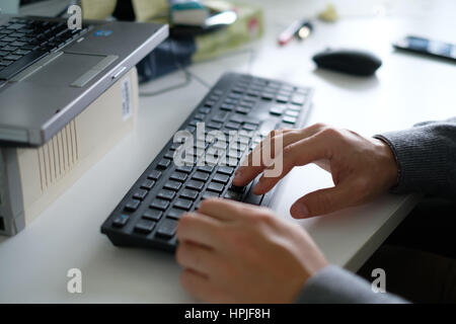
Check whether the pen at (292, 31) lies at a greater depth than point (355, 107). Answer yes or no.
Yes

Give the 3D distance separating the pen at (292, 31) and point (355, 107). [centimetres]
30.3 cm

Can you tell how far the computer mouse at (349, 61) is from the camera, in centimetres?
126.9 cm

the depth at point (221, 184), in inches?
36.7 in

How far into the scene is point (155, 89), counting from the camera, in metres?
1.218 m

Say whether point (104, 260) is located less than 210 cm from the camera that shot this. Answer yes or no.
Yes

